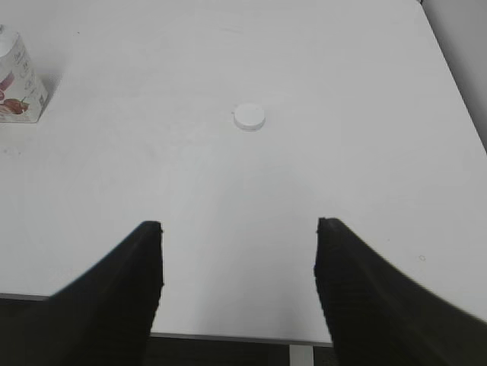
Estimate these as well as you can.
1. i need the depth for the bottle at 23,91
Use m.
0.413 metres.
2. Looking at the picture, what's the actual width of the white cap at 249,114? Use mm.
38 millimetres.
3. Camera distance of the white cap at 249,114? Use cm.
47.2 centimetres.
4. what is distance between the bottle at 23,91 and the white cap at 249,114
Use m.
0.256 metres.
